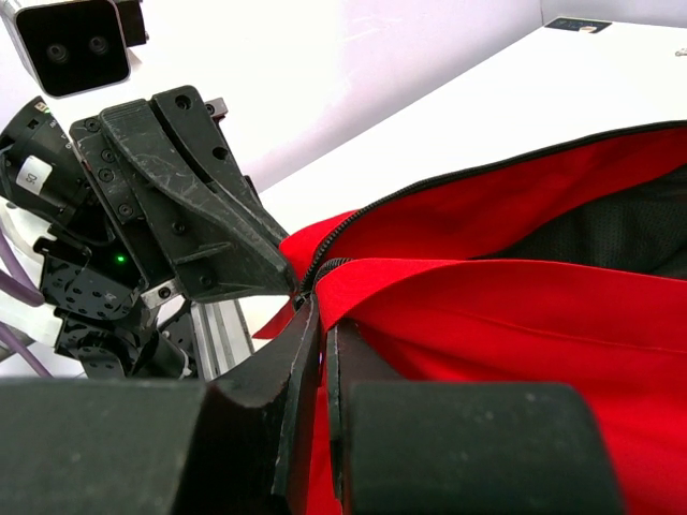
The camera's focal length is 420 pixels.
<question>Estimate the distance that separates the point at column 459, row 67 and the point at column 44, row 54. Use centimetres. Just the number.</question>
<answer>70.5</answer>
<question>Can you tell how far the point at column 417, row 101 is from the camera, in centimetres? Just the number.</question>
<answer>71.1</answer>
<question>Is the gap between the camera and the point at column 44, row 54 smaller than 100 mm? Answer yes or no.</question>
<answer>no</answer>
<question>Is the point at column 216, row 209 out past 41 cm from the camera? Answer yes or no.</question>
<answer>no</answer>
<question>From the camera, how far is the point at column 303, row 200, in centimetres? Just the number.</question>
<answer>62.7</answer>
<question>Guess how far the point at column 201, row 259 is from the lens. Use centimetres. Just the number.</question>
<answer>21.1</answer>
